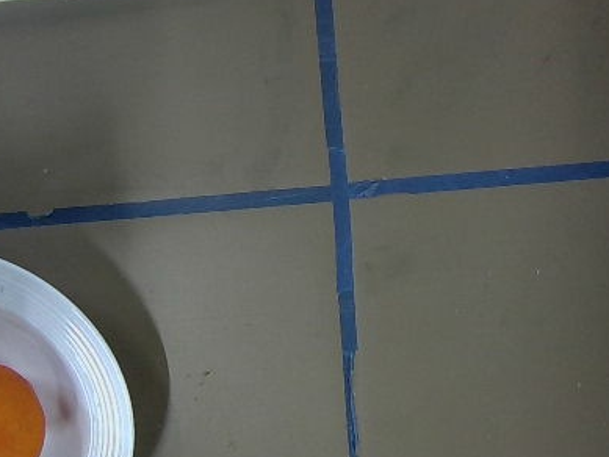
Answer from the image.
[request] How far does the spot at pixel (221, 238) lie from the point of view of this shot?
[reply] Around 44.7 cm.
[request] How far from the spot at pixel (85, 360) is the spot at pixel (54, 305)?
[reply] Around 3.8 cm.
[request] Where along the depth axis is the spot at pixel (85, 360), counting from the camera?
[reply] Around 43.4 cm.
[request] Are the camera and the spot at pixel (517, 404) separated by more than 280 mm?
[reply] Yes.
